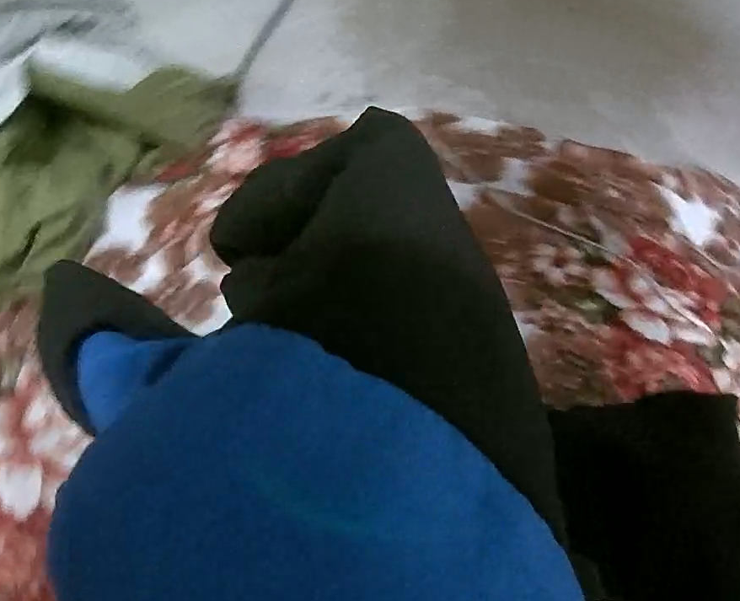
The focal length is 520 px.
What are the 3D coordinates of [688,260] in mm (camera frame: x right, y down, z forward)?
(405, -66, 582)

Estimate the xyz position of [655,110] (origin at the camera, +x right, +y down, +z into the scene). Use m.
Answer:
(0.397, -0.300, 0.647)

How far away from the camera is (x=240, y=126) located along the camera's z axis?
2.222ft

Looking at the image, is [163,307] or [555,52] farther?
[555,52]

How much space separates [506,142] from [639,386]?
371mm

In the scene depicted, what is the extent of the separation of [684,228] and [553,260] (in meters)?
0.236

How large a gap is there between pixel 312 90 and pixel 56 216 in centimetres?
39.0

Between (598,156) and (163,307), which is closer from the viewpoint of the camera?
(163,307)

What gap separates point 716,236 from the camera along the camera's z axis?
2.047ft

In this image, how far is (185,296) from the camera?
0.479 meters

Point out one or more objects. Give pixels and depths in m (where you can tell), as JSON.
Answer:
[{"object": "black garment", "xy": [389, 272]}, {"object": "floral bed", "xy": [642, 272], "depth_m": 0.562}]

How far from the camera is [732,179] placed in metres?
0.680

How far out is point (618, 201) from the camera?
0.619m

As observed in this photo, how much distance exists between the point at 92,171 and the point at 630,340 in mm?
632

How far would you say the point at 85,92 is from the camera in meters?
0.477

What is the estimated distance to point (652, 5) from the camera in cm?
55.4

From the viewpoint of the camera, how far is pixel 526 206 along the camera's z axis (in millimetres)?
611
